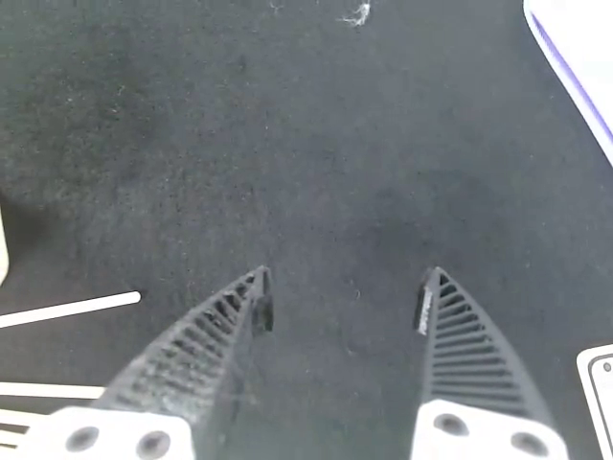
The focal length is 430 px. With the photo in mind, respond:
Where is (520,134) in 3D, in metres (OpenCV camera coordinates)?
(0.131, -0.053, 0.261)

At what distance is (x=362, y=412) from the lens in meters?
0.222

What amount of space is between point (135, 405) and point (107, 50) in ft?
0.798

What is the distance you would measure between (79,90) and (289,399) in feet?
0.692

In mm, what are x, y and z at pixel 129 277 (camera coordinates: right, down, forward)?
(-91, 29, 232)

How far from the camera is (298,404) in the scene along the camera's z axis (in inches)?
8.71

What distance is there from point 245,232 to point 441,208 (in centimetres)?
11.2

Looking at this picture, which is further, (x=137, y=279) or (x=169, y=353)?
(x=137, y=279)

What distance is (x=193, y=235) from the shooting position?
23.9 centimetres

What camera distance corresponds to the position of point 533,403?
0.267ft

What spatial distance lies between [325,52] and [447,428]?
23.9cm

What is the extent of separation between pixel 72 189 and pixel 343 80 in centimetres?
16.9

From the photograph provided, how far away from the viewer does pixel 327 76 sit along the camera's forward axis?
26.5 cm

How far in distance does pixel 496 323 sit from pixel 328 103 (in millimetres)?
156

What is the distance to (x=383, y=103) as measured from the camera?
263mm

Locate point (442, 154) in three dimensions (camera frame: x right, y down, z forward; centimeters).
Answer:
(8.3, -4.0, 25.6)

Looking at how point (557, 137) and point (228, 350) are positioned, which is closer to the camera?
point (228, 350)

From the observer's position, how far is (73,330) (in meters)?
0.225

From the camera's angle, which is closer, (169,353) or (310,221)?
(169,353)

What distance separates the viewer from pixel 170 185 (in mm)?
246

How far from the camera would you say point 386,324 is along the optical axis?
233 mm
